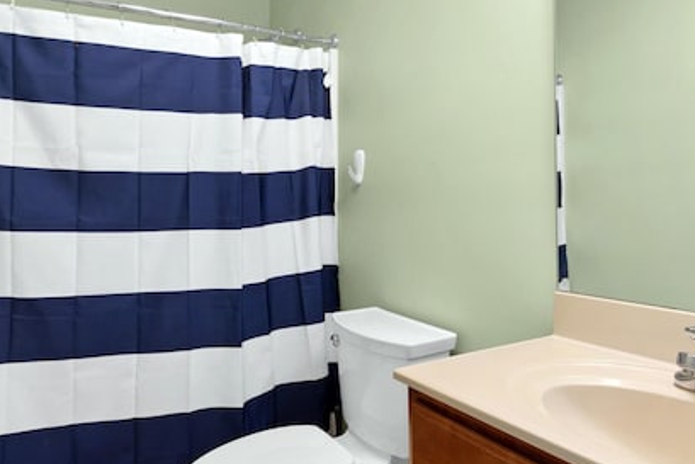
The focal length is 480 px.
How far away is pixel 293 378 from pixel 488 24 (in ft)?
4.48

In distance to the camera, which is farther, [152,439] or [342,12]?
[342,12]

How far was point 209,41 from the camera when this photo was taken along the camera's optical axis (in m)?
1.73

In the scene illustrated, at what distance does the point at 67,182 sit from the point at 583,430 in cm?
157

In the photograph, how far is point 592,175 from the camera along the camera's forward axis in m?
1.14

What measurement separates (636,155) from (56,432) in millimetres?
1782

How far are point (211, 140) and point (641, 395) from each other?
1.46 meters

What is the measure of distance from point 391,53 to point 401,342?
981 mm

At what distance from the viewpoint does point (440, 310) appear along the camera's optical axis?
1477 millimetres

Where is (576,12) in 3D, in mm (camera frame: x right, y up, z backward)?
(532, 504, -1158)

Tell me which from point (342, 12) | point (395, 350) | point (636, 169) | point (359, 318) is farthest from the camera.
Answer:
point (342, 12)

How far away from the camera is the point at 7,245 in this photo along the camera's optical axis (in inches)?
57.3

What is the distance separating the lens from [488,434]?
0.77 meters

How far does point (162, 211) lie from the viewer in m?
1.64

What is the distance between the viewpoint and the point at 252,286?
1767 millimetres

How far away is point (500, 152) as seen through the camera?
130 cm

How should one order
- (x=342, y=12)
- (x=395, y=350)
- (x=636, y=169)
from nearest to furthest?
(x=636, y=169) < (x=395, y=350) < (x=342, y=12)

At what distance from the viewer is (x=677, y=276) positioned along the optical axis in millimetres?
975

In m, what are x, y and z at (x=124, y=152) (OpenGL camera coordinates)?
(-0.73, 0.26, -1.60)

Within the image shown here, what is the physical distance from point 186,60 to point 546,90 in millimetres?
1172

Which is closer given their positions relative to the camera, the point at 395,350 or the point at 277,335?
the point at 395,350

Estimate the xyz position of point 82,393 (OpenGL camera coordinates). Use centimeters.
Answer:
(-85, -52, -152)

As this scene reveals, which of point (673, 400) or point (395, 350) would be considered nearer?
point (673, 400)
